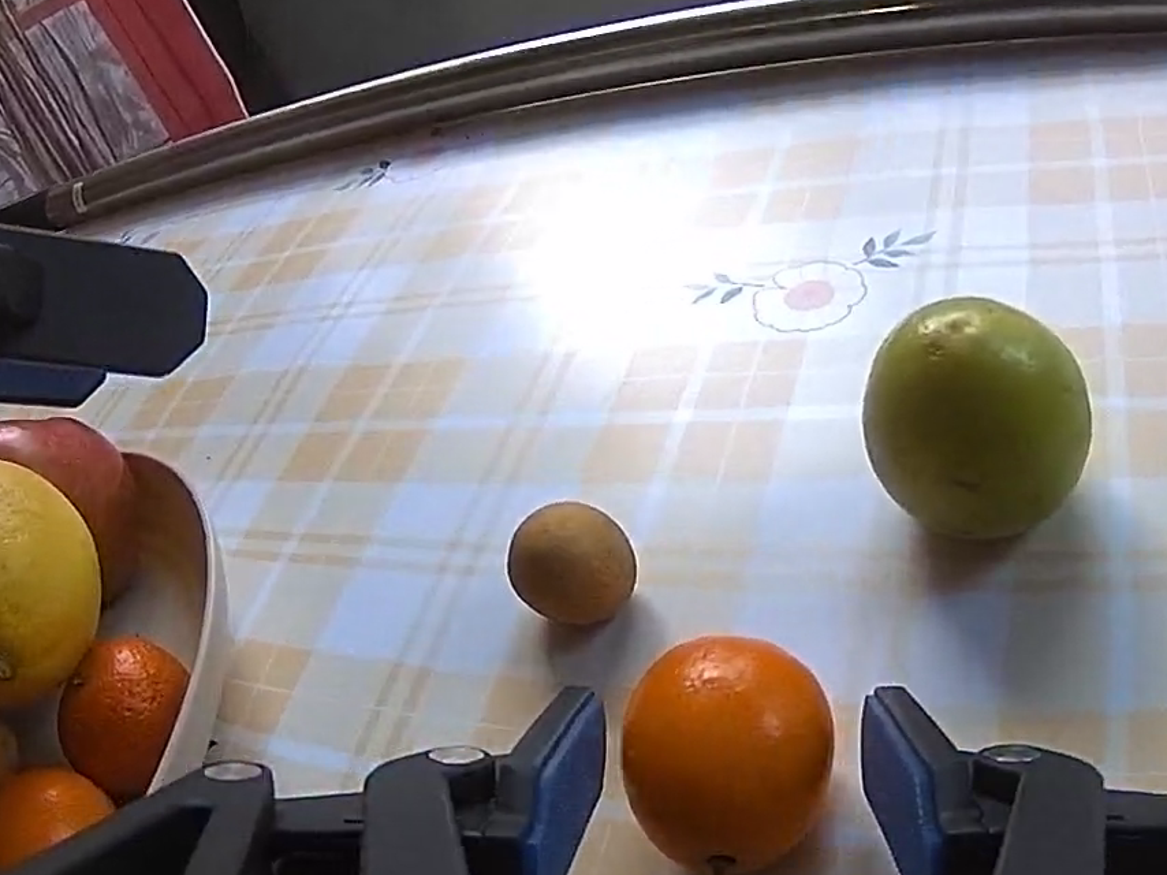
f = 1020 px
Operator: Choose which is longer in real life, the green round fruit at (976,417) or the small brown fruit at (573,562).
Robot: the green round fruit
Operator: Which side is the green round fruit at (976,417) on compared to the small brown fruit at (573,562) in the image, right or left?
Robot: right
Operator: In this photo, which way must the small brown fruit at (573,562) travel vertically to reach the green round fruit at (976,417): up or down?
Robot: up
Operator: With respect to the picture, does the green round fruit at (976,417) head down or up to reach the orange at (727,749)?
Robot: down
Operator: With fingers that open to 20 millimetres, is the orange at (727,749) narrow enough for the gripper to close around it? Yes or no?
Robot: no
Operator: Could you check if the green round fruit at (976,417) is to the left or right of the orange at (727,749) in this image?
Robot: right
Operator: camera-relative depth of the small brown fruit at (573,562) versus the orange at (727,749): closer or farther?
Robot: farther
